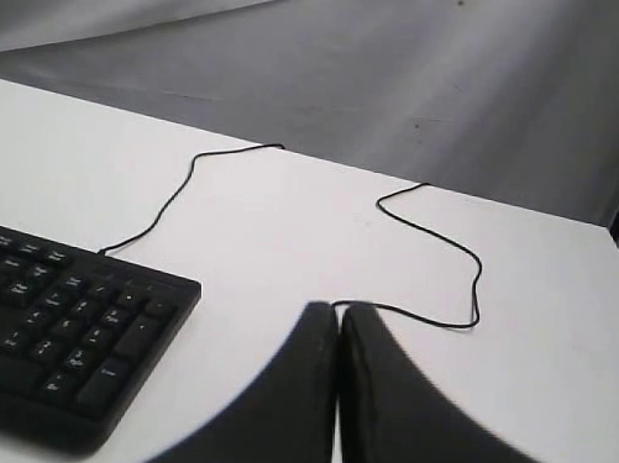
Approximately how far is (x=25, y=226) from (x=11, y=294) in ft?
0.392

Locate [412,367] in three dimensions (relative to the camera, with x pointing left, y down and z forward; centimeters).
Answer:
(-1.5, 2.0, 8.9)

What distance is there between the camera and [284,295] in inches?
18.37

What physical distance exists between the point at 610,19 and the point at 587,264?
68.6 centimetres

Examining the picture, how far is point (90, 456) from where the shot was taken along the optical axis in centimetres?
31.9

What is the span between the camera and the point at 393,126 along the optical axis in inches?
47.65

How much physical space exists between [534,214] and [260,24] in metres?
0.674

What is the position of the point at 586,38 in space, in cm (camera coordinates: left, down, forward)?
(-50.9, -35.5, 109.8)

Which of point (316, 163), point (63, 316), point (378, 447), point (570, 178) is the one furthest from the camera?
point (570, 178)

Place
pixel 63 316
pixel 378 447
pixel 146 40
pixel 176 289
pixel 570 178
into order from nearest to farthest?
pixel 378 447 < pixel 63 316 < pixel 176 289 < pixel 146 40 < pixel 570 178

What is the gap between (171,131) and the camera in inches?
27.12

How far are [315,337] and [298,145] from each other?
1164 millimetres

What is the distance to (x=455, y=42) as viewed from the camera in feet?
3.689

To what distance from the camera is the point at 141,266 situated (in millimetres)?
426

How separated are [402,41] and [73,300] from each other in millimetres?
906

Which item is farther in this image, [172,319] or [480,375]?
[480,375]

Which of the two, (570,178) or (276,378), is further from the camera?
(570,178)

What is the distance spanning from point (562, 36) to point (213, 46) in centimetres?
65.1

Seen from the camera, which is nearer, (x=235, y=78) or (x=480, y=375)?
(x=480, y=375)

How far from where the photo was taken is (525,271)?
571mm

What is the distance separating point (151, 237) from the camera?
1.639 feet

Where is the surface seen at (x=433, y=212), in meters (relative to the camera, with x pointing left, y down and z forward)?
(-0.131, -0.020, 0.640)

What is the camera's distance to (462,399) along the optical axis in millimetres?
406
